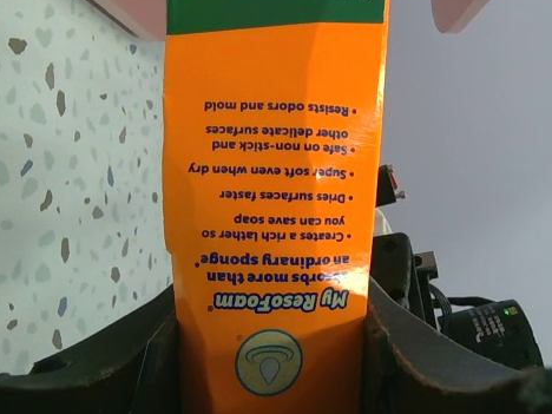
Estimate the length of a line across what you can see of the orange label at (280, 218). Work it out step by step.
Actual size ≈ 4.2 cm
Opposite edges: (164, 214), (373, 222)
Apparent size = √((373 − 164)² + (222 − 214)²) = 209 px
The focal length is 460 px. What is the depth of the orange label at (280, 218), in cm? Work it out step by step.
Distance from the camera = focal length × actual size ÷ apparent size = 460 × 4.2 ÷ 209 = 9.2 cm
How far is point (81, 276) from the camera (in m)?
0.400
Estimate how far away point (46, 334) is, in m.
0.348
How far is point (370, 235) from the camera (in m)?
0.097
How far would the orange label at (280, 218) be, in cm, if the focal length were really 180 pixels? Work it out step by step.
Distance from the camera = focal length × actual size ÷ apparent size = 180 × 4.2 ÷ 209 = 3.6 cm
